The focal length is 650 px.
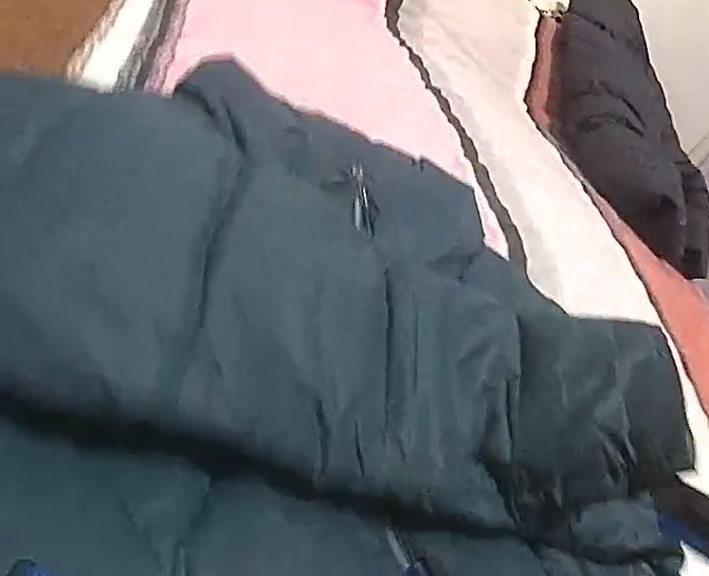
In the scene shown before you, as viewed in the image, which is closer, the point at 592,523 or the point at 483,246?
the point at 592,523

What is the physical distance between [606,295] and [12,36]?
62.5cm

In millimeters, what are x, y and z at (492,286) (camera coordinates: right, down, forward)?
(100, -3, 467)

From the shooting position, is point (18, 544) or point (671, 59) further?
point (671, 59)

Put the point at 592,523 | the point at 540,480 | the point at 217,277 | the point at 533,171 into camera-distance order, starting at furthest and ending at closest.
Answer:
the point at 533,171
the point at 592,523
the point at 540,480
the point at 217,277

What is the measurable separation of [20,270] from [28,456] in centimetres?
6.2

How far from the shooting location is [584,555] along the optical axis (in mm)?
327

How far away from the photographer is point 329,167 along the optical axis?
417 mm

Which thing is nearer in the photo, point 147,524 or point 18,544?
point 18,544

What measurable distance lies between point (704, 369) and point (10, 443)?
2.790ft

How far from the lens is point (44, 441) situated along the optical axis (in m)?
0.19

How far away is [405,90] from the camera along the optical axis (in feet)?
2.56

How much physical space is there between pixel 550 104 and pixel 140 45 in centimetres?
99.1

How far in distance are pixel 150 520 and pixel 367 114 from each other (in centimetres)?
50.3

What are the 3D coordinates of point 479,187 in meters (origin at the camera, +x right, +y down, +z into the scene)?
(0.131, -0.106, 0.669)

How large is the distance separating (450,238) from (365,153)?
0.288ft

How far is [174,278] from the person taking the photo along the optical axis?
0.730 feet

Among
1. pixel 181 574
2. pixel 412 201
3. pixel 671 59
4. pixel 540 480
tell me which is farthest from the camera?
pixel 671 59

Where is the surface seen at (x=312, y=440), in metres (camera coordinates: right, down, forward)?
(-0.014, 0.053, 0.226)

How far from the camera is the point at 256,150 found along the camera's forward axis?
0.39 m

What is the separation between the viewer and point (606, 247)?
0.85 meters

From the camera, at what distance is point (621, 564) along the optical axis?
0.35 m

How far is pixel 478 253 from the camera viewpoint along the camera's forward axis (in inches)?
19.22
